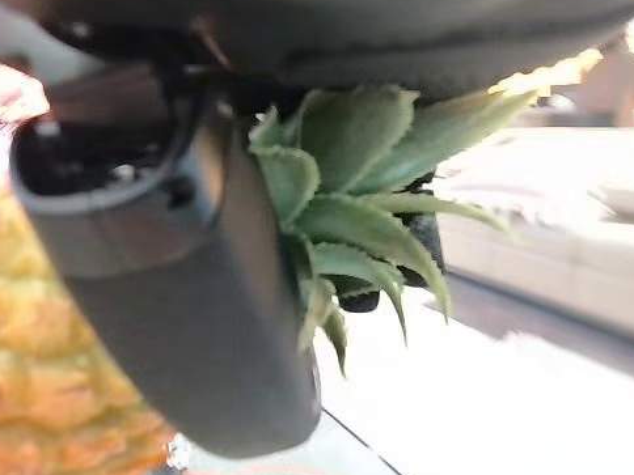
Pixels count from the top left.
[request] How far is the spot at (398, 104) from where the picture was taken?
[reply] About 7.9 cm.
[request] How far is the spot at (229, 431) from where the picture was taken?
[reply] About 10.0 cm.
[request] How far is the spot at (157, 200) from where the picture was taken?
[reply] About 5.8 cm.
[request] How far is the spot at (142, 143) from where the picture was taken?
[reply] About 6.4 cm.
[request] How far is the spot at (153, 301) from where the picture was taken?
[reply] About 7.0 cm.
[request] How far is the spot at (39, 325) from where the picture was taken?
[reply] About 9.6 cm.
